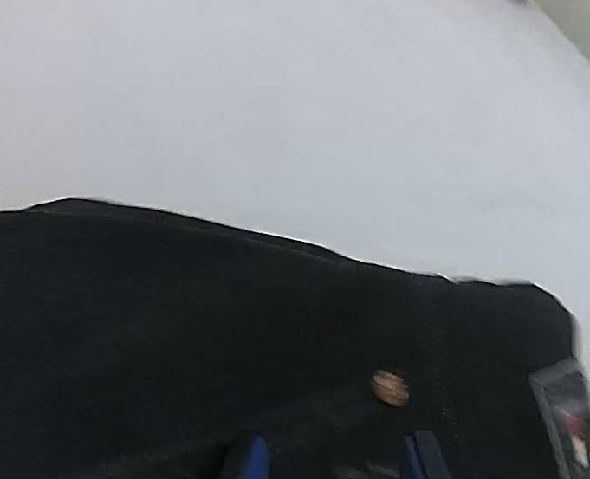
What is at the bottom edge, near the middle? The gripper's finger tips
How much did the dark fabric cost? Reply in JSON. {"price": null, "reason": "can't tell from the photo"}
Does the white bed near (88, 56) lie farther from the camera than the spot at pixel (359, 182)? no
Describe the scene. A dark piece of fabric with visible stitching, possibly a garment, lies on a white surface. A small round brownish object is on the fabric, and a clear packet-like item is at the right edge. The tips of a gripper, with some blue on them, show at the bottom.
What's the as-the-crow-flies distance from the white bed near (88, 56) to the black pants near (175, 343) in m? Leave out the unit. 0.185
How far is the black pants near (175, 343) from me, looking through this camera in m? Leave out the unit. 0.160
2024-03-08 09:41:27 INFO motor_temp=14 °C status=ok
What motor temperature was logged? The logged motor temperature was 14 °C.
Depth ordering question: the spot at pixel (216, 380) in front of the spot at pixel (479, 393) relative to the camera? yes
